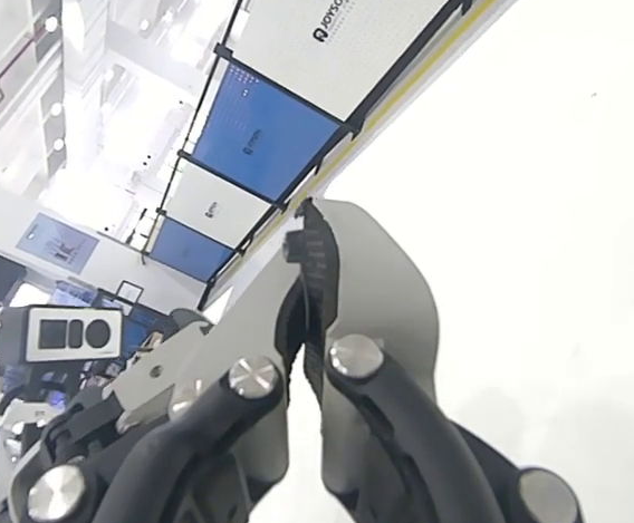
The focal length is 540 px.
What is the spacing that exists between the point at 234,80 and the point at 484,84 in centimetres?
315.4

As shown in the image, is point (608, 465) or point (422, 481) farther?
point (608, 465)

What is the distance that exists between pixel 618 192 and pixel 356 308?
23.4 cm

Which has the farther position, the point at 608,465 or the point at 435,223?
the point at 435,223

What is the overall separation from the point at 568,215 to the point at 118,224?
283.71 inches

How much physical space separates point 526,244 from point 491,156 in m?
0.115

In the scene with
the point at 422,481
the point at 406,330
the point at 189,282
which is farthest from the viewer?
the point at 189,282

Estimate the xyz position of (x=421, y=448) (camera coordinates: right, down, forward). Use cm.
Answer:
(1.6, 2.7, 7.4)

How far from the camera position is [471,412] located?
0.294m

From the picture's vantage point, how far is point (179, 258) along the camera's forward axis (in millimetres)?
5927

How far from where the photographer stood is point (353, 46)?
2.884 meters

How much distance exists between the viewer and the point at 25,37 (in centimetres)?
663.4

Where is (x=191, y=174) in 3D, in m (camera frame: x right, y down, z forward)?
(-1.073, -0.792, 4.448)

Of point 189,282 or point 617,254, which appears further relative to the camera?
point 189,282

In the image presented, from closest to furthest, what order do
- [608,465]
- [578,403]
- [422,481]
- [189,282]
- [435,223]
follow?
1. [422,481]
2. [608,465]
3. [578,403]
4. [435,223]
5. [189,282]

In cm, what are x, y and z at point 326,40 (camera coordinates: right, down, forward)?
(8.1, -130.1, 289.2)

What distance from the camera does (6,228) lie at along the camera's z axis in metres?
5.523

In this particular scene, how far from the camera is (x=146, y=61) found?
22.587 ft

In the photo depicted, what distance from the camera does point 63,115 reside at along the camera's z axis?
7.011 metres

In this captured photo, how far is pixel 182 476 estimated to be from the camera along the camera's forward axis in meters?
0.074

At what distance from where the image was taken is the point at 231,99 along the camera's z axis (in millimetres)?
3529

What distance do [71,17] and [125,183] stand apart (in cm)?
228.8

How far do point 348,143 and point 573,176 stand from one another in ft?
10.805
